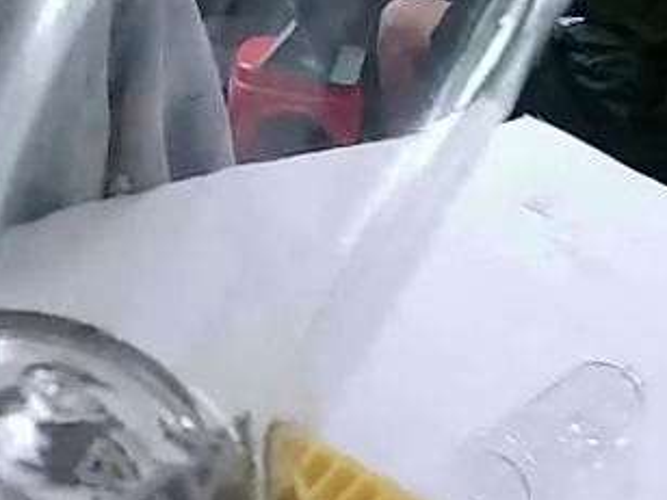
The camera's distance to the point at x=540, y=146 comes out to 76.9 centimetres.
The camera depth at the point at x=464, y=377 is 47.3 centimetres.
Ranking the point at x=503, y=408 and the point at x=102, y=475 by depth, the farther comes out as the point at x=503, y=408.
The point at x=442, y=414 has a depth from the camera of 44.5 centimetres.
The depth of the point at x=620, y=280 is 57.9 centimetres.
Measured from the camera, the point at x=531, y=228 is 63.2 centimetres away.
